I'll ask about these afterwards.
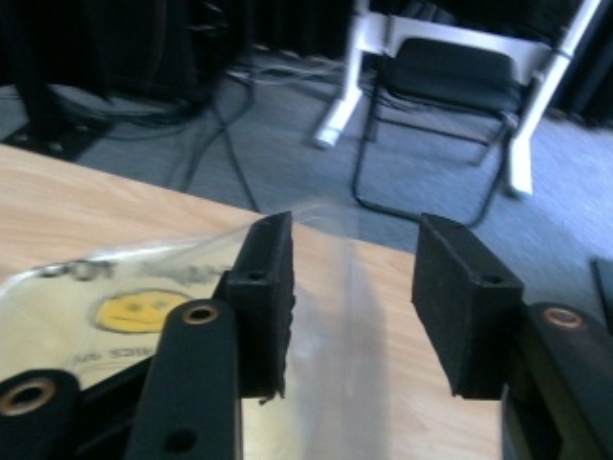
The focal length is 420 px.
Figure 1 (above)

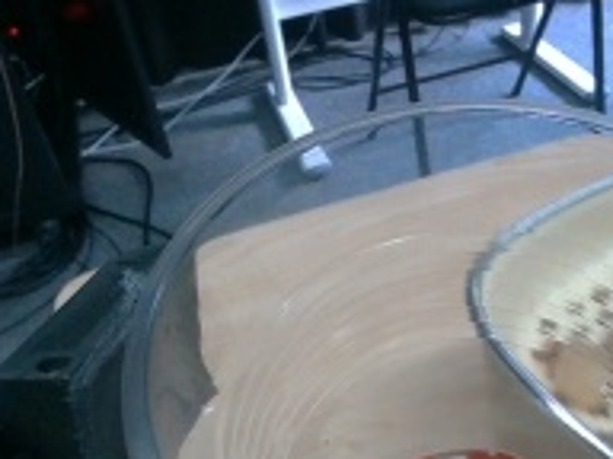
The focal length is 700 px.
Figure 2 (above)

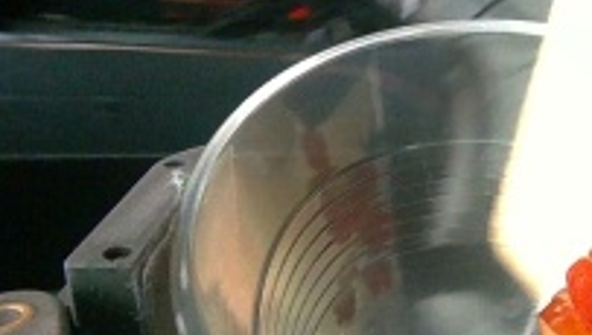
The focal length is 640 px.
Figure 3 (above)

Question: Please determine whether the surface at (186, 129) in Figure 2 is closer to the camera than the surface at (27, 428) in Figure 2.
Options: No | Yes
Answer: No

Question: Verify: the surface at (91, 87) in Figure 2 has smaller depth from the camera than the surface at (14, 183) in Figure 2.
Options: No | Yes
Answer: No

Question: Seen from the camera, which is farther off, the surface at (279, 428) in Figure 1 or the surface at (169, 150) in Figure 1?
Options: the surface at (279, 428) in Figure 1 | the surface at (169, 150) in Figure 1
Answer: the surface at (169, 150) in Figure 1

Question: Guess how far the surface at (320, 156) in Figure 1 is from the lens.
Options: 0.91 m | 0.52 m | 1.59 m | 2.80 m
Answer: 1.59 m

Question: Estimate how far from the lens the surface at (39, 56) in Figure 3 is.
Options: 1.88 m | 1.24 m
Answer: 1.24 m

